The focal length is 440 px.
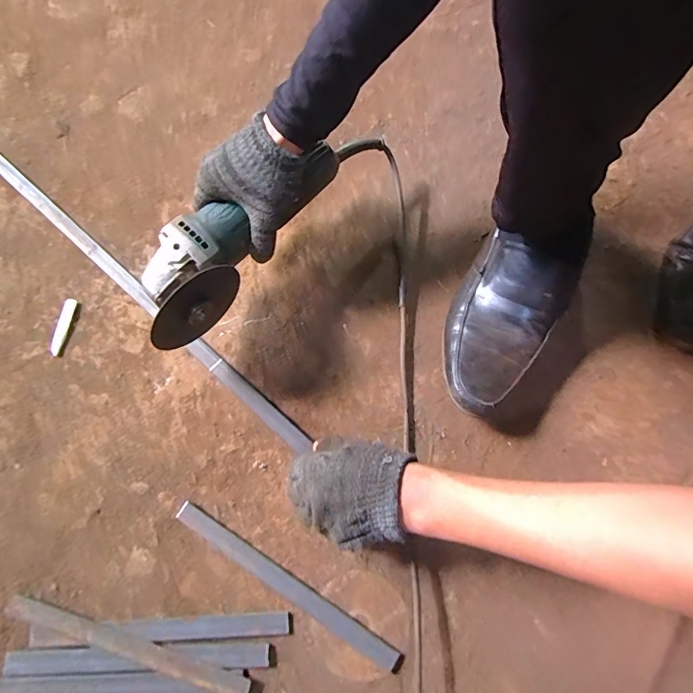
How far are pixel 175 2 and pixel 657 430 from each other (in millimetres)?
878

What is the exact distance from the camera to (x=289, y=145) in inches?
15.35

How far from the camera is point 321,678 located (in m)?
0.41

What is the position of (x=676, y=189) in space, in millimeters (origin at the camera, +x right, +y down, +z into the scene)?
(420, -199, 557)

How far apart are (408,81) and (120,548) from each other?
67.5 centimetres

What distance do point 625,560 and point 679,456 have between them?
0.27 meters

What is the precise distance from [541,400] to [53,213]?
0.63 m

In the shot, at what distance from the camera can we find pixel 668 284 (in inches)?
19.01

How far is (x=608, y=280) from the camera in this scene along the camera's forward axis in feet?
1.68

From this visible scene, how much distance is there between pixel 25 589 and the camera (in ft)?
1.42

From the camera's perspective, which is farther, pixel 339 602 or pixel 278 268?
pixel 278 268

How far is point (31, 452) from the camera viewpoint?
0.47 m

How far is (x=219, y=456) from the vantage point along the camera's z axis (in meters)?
0.47

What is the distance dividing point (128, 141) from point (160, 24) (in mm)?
217

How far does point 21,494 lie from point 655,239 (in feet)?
2.51

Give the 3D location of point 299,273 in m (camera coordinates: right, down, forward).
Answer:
(-0.056, -0.087, 0.524)

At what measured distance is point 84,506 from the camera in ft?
1.49

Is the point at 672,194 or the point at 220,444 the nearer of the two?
the point at 220,444

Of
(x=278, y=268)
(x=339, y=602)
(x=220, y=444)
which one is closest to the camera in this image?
(x=339, y=602)

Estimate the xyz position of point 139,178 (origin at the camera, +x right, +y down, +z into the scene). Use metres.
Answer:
(-0.271, -0.220, 0.573)

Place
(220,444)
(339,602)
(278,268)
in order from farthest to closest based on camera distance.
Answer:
(278,268) > (220,444) > (339,602)

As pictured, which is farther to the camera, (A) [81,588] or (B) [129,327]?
(B) [129,327]

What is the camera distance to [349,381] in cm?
48.8
